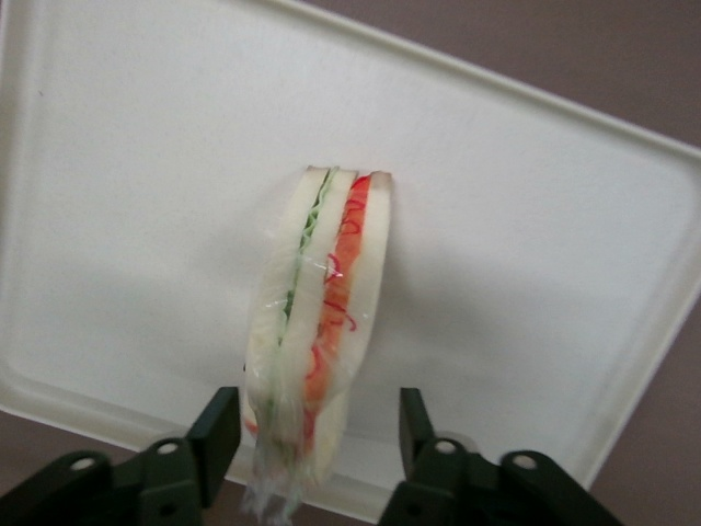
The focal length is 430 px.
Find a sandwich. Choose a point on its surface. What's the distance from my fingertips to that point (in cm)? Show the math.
Where the fingertips would meet: at (321, 404), depth ≈ 16.3 cm
Sandwich: at (323, 297), depth ≈ 17.0 cm
Forward = object depth - fingertip depth = 17.0 - 16.3 = 0.7 cm
Right of the fingertips ≈ 0.0 cm
Down from the fingertips ≈ -4.1 cm
Total distance = √(forward² + right² + down²) = √(0.7² + 0.0² + (-4.1)²) = 4.2 cm
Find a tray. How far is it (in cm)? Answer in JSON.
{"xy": [548, 242], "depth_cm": 22.9}
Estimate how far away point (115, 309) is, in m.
0.246
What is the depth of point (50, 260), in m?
0.241
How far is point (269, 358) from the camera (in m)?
0.162
